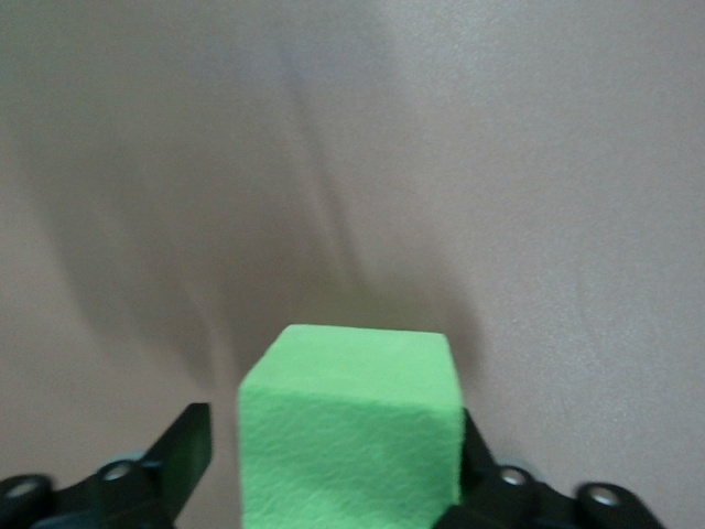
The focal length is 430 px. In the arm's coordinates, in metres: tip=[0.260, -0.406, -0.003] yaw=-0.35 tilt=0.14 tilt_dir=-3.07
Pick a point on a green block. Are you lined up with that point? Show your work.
Green block: at (347, 430)
Where the gripper would land: (329, 430)
Offset right in the image ≈ 0.014 m
Offset up in the image ≈ 0.029 m
Image right, in the arm's axes = (cos(yaw), sin(yaw)) = (cos(-0.35), sin(-0.35)) = (0.939, -0.343)
Image up, in the arm's axes = (-sin(yaw), cos(yaw)) = (0.343, 0.939)
Move = offset right × image right + offset up × image up = 0.014 × (0.939, -0.343) + 0.029 × (0.343, 0.939) = (0.023, 0.022) m
Target = tip + move = (0.260, -0.406) + (0.023, 0.022) = (0.283, -0.384) m
Distance to move = √(0.023² + 0.022²) = 0.032 m
Lined up (within 0.02 m)? 0.032 ≥ 0.02, so no
